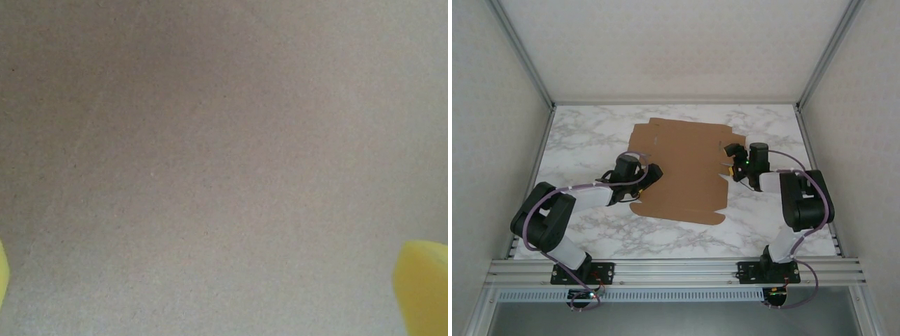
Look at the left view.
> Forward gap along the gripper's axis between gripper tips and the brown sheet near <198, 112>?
about 5.1 centimetres
